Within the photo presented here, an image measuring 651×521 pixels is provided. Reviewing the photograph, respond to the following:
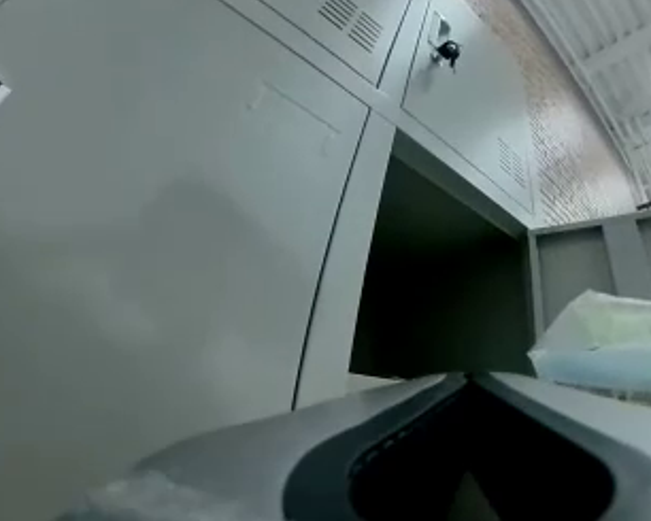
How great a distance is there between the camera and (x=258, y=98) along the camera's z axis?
0.206m

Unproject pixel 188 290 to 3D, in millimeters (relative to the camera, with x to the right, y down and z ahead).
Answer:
(-69, 15, 169)

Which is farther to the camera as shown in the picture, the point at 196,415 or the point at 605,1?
the point at 605,1

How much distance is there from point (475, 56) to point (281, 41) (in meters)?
0.366

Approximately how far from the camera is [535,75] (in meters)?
1.763

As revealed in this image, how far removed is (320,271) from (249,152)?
85 mm

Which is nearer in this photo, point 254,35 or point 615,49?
point 254,35

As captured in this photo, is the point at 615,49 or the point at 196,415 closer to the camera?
the point at 196,415

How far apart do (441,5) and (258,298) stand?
19.80 inches

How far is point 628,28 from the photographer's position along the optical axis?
2041 millimetres

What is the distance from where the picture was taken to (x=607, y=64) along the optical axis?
246.8 cm

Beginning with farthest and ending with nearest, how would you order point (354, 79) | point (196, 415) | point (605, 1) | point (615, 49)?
1. point (615, 49)
2. point (605, 1)
3. point (354, 79)
4. point (196, 415)

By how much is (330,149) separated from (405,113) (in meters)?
0.106

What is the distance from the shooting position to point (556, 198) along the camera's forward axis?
1.389 metres

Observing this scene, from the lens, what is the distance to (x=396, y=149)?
0.988 ft

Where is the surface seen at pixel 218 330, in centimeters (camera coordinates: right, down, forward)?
(-5.5, 3.6, 17.3)

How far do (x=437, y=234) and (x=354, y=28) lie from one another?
281mm

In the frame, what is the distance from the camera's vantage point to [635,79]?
242.0cm

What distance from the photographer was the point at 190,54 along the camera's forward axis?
0.185 m

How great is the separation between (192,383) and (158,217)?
8.1 centimetres

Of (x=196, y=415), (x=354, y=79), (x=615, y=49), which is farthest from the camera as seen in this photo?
(x=615, y=49)

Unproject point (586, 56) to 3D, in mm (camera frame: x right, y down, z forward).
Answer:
(3123, -2606, 2605)

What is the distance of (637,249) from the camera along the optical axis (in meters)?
0.253
